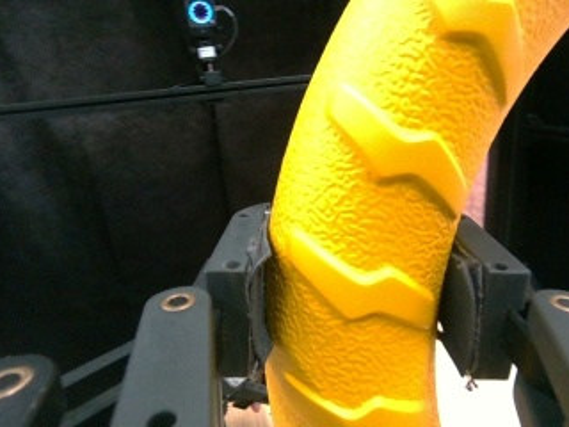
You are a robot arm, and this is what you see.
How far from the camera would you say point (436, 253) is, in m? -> roughly 0.074 meters
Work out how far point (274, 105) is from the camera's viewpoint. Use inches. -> roughly 47.1 inches
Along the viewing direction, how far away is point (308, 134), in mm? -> roughly 75 millimeters
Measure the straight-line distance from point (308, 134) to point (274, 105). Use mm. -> roughly 1166 millimeters
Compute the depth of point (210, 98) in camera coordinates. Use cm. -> roughly 107.0 centimeters
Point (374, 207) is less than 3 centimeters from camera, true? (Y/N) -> N
